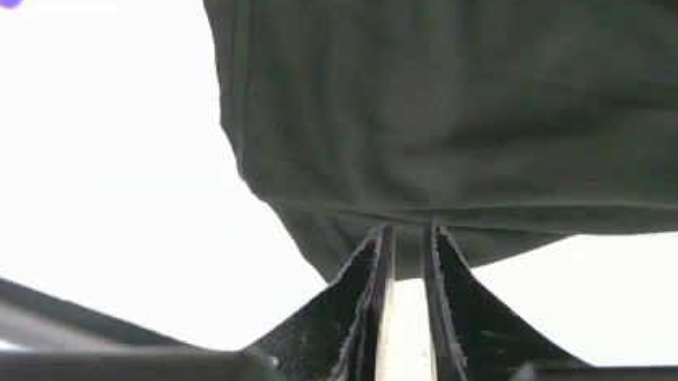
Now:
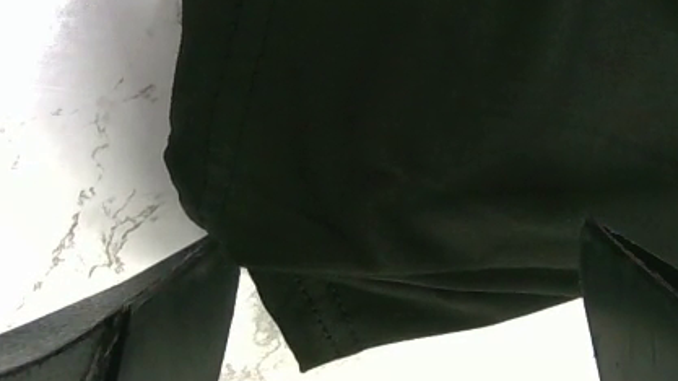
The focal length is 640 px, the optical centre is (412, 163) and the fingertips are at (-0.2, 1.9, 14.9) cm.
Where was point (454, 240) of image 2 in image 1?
[427, 182]
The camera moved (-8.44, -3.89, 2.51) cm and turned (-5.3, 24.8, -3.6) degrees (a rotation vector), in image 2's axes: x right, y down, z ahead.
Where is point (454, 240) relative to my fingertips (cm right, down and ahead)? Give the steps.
In image 1: (427, 182)
Lens distortion: small
Corrected for the turn = (427, 182) rotated by (5.3, -24.8, 3.6) degrees = (135, 112)
Disparity in x = 135 - 454 = -319 px
Pixels from centre = 135 - 412 = -277 px
Depth = (focal length * move right - pixels from centre * move ahead) / disparity = (640 * (-8.44) - (-277) * 2.51) / (-319) = (-5401.6 - (-695.27)) / (-319) = -4706.33 / (-319) = 14.8 cm
Right of the camera = (x - centre x) * depth / focal length = (454 - 412) * 14.8 / 640 = 1.0 cm
Down from the camera = (y - centre y) * depth / focal length = (240 - 163) * 14.8 / 640 = 1.8 cm
From the fingertips = (right, down, depth) - fingertips = (1.0, 1.8, 14.8) - (-0.2, 1.9, 14.9) = (1.2, -0.1, -0.1) cm
Between the fingers? yes
